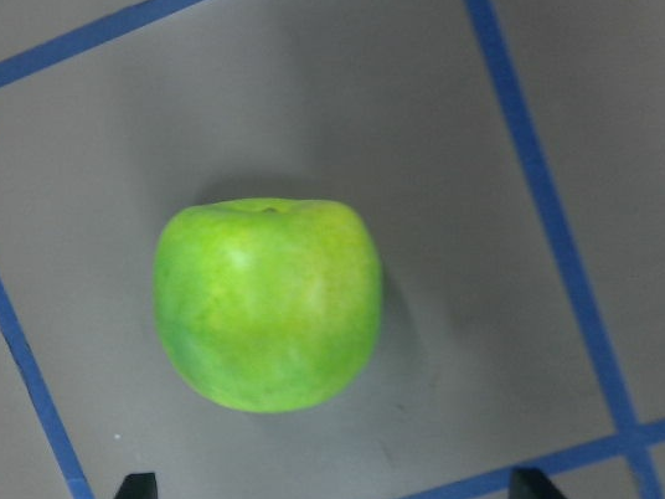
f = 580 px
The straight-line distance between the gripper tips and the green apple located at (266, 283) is 60 millimetres.
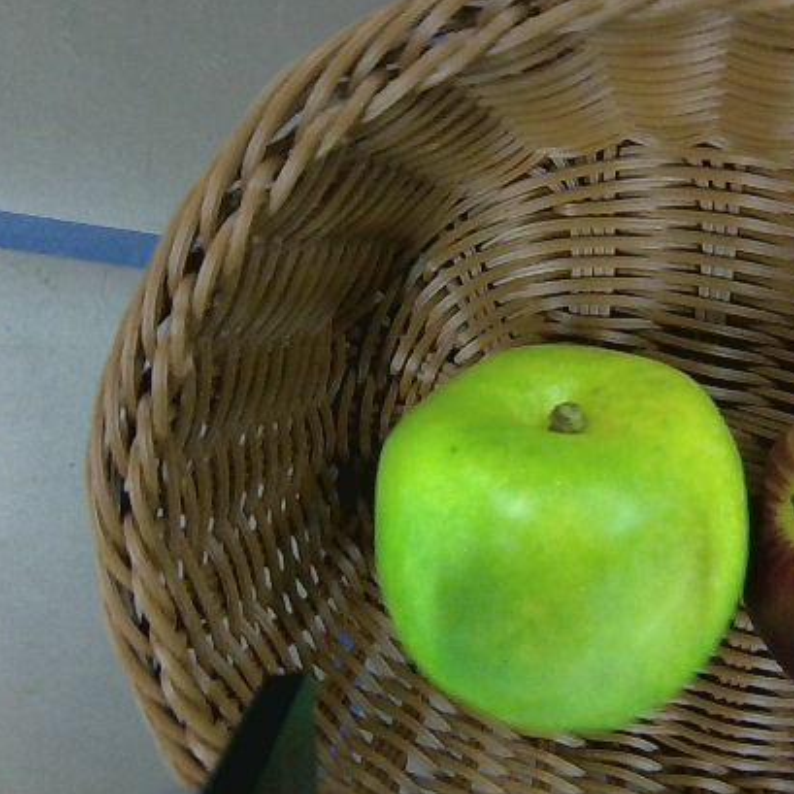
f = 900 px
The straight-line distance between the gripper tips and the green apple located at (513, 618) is 25 millimetres.
